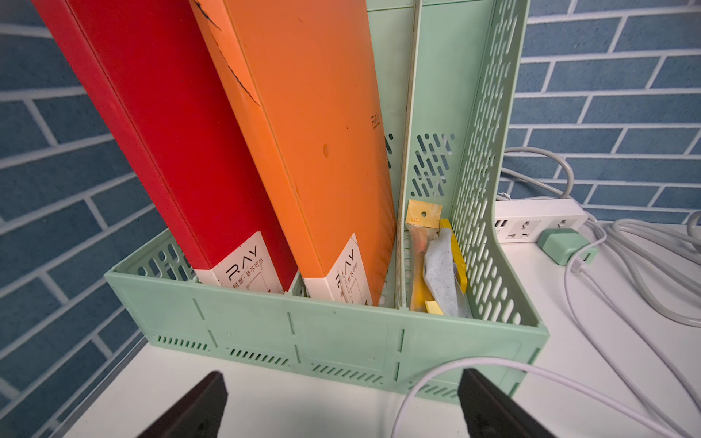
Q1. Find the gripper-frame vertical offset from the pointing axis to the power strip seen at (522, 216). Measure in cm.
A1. down 4.0cm

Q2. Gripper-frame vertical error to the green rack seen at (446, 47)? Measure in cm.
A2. up 14.1cm

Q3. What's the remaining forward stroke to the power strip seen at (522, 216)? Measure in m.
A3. 0.241m

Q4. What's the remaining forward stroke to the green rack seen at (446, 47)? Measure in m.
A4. 0.285m

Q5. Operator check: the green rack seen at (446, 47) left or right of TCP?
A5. right

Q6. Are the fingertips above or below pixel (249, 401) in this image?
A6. above

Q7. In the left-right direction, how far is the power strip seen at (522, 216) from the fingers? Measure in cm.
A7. right 24.2cm

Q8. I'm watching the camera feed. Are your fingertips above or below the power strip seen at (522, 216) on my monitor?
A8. below

